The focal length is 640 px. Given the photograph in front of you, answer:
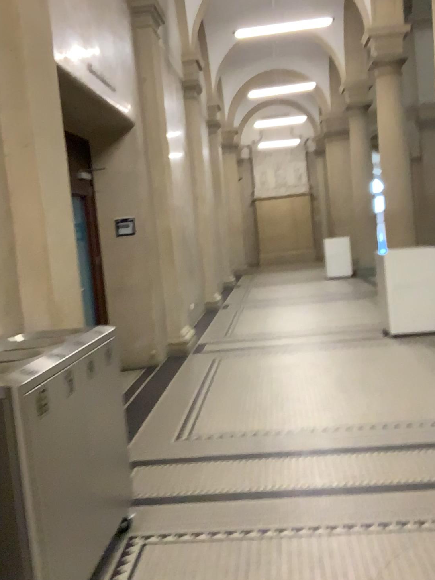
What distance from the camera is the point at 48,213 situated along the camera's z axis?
139 inches

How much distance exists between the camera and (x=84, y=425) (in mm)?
2661

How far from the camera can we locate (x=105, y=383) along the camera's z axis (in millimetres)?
2940

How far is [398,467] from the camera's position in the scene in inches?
145

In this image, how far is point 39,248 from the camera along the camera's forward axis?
3498 mm

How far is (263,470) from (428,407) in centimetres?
147

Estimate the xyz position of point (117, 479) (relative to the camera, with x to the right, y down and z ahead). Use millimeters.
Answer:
(-471, 887, 3038)

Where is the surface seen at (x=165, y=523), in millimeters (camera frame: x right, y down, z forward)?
(-261, 1162, 3224)

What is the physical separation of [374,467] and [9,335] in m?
2.17

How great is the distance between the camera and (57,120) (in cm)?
370

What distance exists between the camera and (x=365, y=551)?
9.23ft

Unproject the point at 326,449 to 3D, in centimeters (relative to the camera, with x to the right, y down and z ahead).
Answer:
(69, 101, 410)

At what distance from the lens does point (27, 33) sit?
359 centimetres

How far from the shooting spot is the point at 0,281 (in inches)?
128
